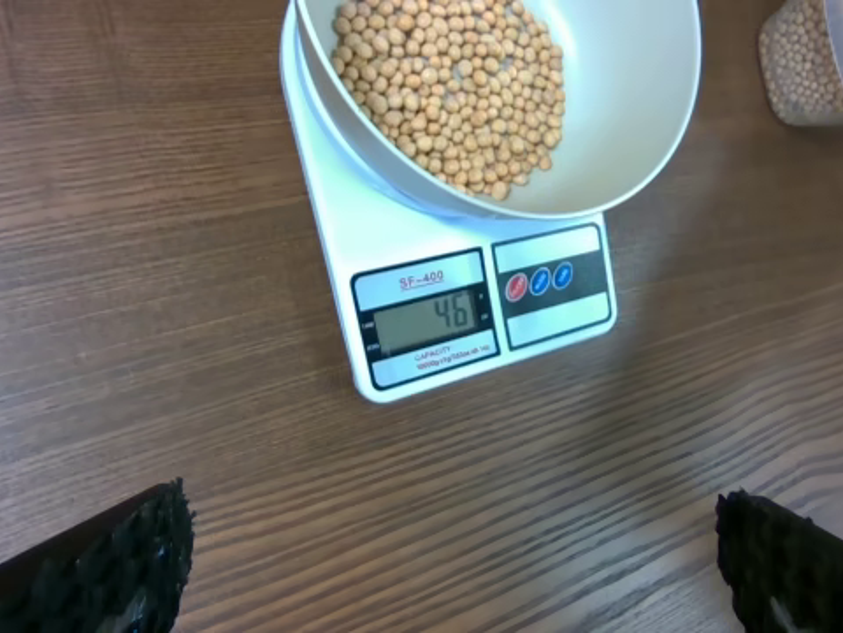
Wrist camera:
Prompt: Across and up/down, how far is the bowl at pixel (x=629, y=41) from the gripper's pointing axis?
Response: Right: 74 millimeters; up: 71 millimeters.

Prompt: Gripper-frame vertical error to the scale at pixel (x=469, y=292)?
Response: Down: 39 millimeters.

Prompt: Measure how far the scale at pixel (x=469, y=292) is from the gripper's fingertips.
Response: 188 millimeters.

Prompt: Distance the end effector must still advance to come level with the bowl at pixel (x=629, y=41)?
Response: 219 millimeters.

